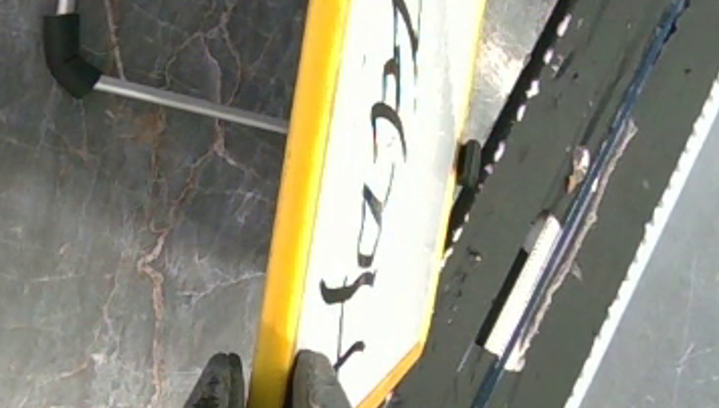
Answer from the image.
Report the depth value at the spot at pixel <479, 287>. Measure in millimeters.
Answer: around 389 mm
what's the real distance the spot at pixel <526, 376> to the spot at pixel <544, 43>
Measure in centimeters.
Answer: around 15.1 cm
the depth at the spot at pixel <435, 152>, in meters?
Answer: around 0.265 m
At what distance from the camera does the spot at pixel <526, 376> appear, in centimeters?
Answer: around 41.0 cm
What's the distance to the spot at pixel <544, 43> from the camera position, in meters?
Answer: around 0.400 m
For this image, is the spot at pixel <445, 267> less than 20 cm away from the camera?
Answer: no
